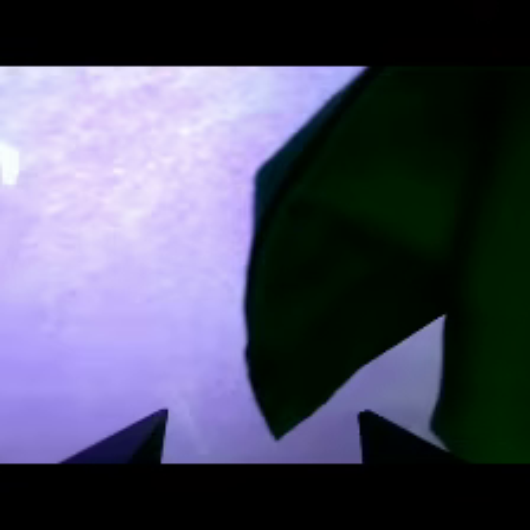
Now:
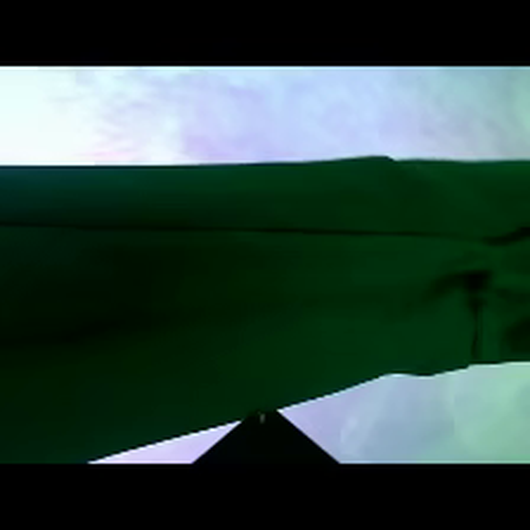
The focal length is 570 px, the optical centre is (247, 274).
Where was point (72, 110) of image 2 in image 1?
out of view
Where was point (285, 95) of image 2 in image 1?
out of view
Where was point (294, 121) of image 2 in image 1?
out of view
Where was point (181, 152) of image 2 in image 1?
out of view
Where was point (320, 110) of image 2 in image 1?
out of view
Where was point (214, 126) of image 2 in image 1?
out of view
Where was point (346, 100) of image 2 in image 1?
out of view
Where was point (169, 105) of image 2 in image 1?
out of view
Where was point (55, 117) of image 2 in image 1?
out of view
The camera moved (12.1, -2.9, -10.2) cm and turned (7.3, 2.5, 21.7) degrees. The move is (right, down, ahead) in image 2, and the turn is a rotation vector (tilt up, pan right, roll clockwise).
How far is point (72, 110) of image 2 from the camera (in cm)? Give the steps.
In image 1: out of view, so can't triangulate
Estimated depth: about 27.2 cm
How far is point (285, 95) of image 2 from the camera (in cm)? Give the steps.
In image 1: out of view, so can't triangulate
Estimated depth: about 33.8 cm
